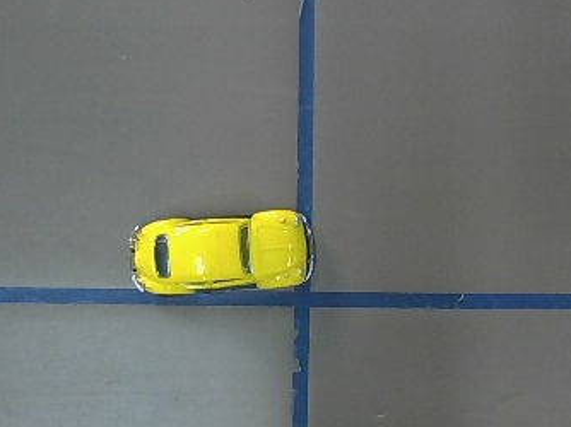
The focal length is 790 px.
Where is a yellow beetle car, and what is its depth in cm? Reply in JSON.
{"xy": [183, 257], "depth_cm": 46.5}
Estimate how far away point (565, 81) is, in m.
0.503
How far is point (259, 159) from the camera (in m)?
0.504
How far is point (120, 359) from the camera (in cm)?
50.4
